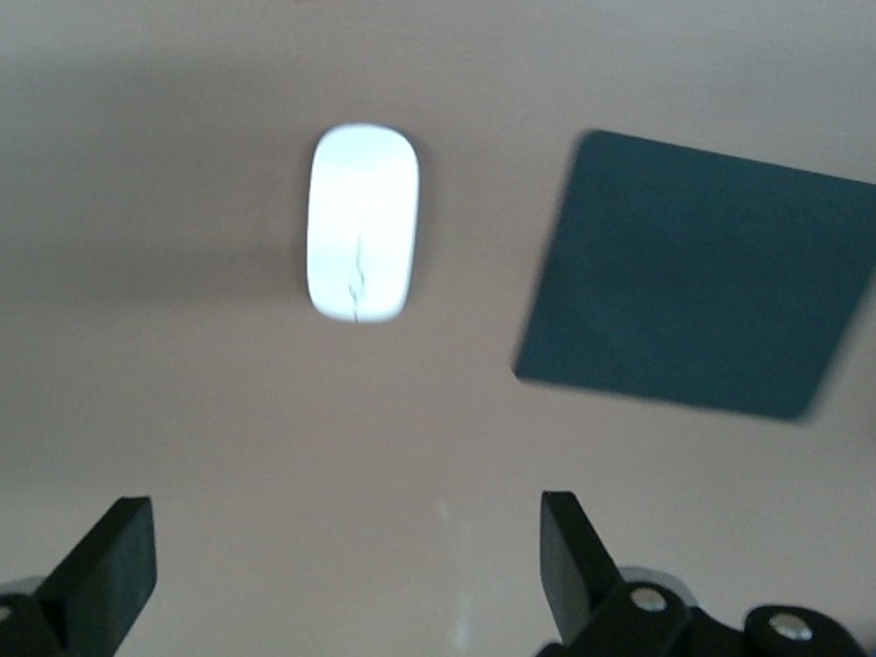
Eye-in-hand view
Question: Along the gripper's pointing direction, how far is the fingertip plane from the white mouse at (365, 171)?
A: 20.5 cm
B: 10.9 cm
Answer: A

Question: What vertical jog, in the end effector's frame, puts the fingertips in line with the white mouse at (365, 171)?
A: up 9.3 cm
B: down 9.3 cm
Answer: A

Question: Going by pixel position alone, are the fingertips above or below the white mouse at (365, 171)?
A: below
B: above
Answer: A

